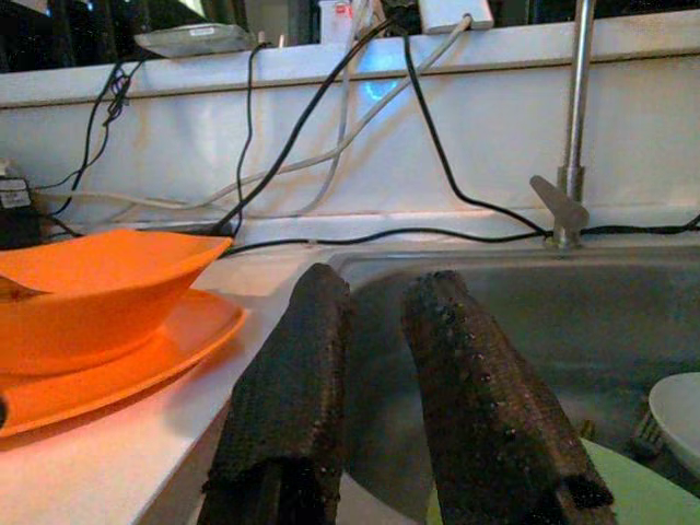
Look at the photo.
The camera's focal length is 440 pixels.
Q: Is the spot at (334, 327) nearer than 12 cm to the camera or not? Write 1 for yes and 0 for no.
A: 1
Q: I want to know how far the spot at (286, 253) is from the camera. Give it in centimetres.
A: 51.4 cm.
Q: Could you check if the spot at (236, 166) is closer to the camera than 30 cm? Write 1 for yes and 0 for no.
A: 0
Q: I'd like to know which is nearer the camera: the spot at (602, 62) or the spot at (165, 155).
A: The spot at (602, 62).
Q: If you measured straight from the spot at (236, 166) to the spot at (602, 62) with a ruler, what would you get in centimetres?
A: 43.7 cm.
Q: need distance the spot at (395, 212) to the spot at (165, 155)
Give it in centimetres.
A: 30.6 cm.
